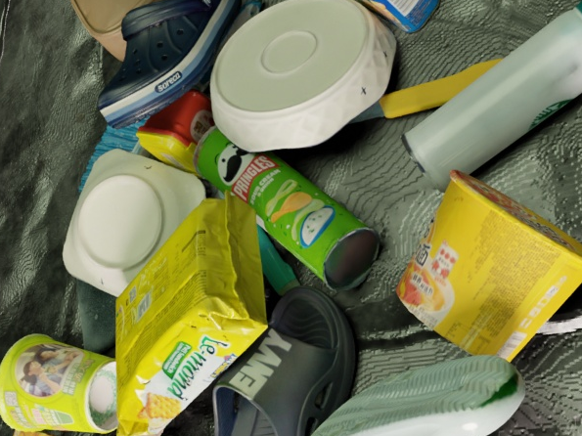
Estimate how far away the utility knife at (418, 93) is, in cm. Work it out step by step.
Edge pixels: (350, 122), (501, 58)
Real size across the line of sight ≈ 16.0 cm
Size in pixels = sqrt((501 - 350)^2 + (122 - 58)^2) = 164 px
Focal length ≈ 900 px
Distance from the camera = focal length * real size / size in pixels = 900 * 16.0 / 164 = 87.8 cm
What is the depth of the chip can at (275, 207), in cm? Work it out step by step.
Edge pixels: (203, 135), (368, 274)
Real size across the line of sight ≈ 21.9 cm
Size in pixels = sqrt((368 - 203)^2 + (274 - 135)^2) = 216 px
Distance from the camera = focal length * real size / size in pixels = 900 * 21.9 / 216 = 91.2 cm
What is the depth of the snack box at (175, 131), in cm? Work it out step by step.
Edge pixels: (194, 89), (167, 164)
Real size across the line of sight ≈ 9.1 cm
Size in pixels = sqrt((194 - 167)^2 + (164 - 89)^2) = 80 px
Distance from the camera = focal length * real size / size in pixels = 900 * 9.1 / 80 = 102.4 cm
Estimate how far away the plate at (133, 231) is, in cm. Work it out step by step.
Edge pixels: (157, 161), (96, 288)
Real size across the line of sight ≈ 16.2 cm
Size in pixels = sqrt((157 - 96)^2 + (288 - 161)^2) = 141 px
Distance from the camera = focal length * real size / size in pixels = 900 * 16.2 / 141 = 103.4 cm
